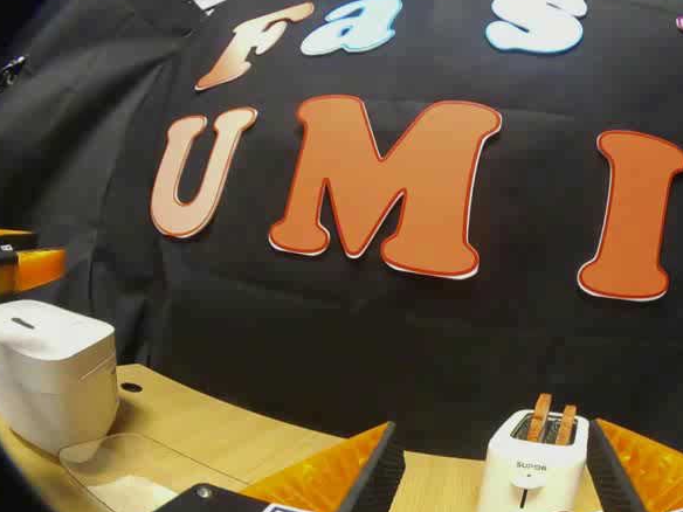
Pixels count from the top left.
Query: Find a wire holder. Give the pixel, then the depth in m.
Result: no wire holder in this image
Query: Check whether the camera can see a white toaster. Answer yes or no.
Result: yes
